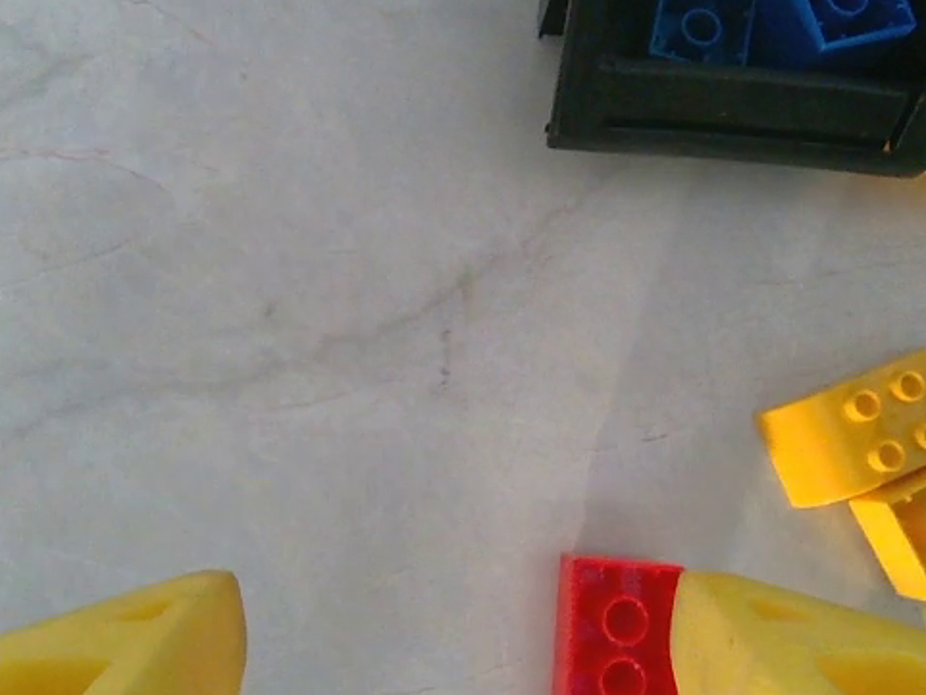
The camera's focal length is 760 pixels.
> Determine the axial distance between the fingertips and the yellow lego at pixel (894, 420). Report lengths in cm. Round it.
12
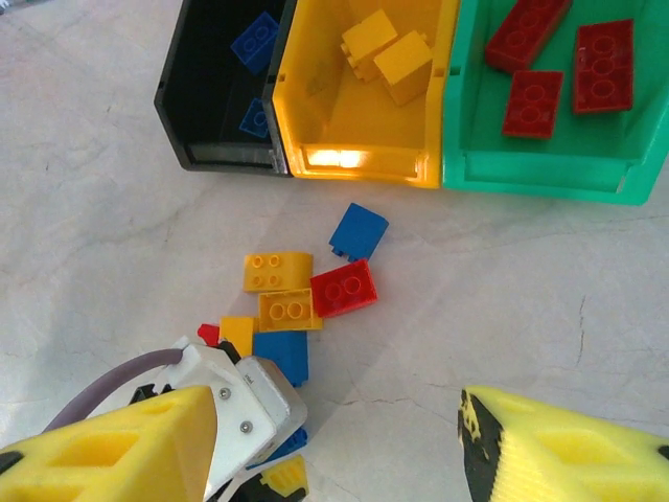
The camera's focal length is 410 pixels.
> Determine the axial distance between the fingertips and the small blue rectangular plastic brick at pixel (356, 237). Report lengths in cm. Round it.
23
